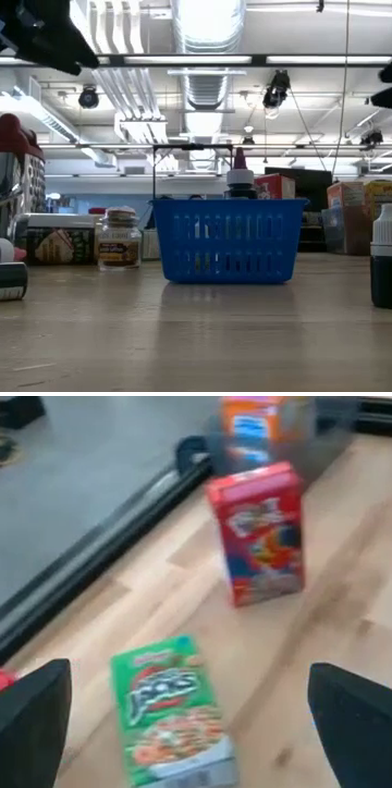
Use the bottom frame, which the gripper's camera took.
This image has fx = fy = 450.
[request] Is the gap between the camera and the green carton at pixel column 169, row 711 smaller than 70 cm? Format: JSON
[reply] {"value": true}
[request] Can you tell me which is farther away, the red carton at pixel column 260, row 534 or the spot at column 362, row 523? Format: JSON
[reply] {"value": "spot at column 362, row 523"}
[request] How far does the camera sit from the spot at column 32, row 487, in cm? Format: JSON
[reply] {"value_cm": 275.3}
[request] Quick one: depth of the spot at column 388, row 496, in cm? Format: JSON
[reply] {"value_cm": 55.1}
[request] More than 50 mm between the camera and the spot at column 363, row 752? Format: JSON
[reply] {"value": true}
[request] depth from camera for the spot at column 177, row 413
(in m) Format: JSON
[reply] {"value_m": 3.135}
